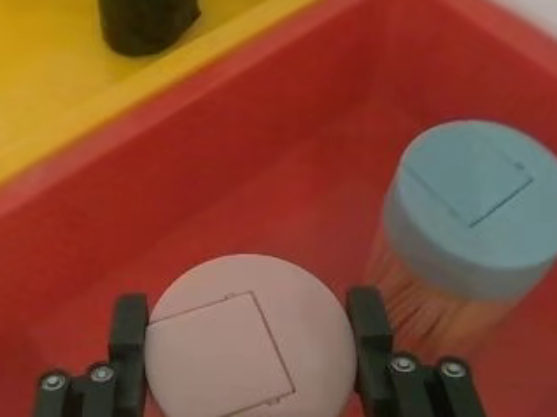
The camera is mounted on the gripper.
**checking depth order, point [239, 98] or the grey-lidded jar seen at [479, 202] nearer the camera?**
grey-lidded jar seen at [479, 202]

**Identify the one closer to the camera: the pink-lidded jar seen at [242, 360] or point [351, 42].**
pink-lidded jar seen at [242, 360]

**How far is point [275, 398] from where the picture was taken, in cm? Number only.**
15.1

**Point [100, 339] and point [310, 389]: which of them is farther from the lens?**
point [100, 339]

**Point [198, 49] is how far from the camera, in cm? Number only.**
22.6

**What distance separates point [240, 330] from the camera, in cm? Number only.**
15.8

